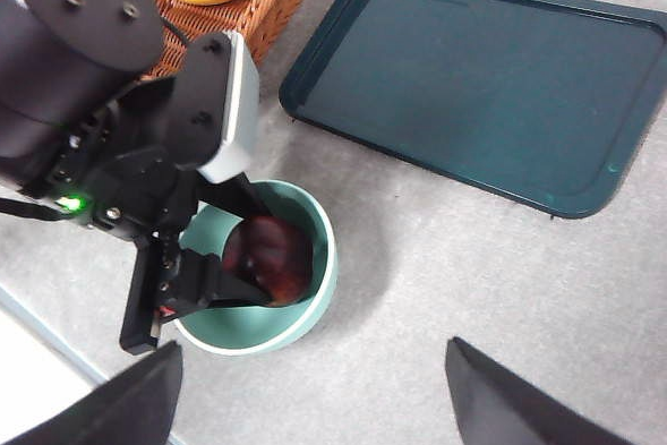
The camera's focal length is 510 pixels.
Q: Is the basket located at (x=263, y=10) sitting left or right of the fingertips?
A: Left.
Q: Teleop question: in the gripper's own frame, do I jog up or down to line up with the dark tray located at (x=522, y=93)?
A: Up.
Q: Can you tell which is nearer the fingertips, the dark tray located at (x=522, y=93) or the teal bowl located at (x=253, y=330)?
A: The teal bowl.
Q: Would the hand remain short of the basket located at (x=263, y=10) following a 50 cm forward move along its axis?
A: Nope.
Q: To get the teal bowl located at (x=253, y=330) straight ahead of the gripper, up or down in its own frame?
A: Down.
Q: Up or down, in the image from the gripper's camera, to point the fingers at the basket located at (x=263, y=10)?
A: Up.
